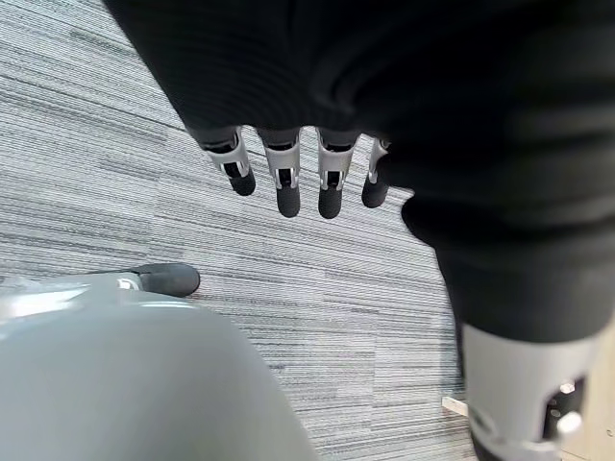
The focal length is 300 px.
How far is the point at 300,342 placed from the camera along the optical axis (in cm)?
59.3

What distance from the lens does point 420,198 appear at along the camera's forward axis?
0.063 m

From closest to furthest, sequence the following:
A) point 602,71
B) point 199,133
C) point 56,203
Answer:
point 602,71, point 199,133, point 56,203

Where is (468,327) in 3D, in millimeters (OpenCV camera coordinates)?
(34, 18, 67)

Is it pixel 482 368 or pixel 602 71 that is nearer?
pixel 602 71

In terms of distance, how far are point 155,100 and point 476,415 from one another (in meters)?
0.615

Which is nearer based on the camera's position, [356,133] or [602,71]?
[602,71]

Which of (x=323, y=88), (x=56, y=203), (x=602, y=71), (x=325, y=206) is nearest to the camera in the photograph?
(x=602, y=71)

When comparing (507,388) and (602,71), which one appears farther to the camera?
(507,388)

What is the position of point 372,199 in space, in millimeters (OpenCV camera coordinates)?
(34, -28, 173)

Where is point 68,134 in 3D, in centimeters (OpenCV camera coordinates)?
(-37.8, -17.5, 46.7)

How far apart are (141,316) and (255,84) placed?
0.215 metres

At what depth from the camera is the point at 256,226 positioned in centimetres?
56.4

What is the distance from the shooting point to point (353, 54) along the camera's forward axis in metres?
0.049

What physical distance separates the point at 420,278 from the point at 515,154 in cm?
72.6

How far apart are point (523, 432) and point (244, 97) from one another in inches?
4.10

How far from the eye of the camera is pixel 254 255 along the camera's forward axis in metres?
0.562

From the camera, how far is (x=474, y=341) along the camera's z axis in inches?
2.68

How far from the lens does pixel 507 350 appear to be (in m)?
0.064

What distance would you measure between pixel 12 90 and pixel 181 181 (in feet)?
0.843

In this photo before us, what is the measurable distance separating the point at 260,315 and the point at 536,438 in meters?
0.522

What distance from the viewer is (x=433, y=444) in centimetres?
75.2

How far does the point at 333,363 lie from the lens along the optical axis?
0.619 metres
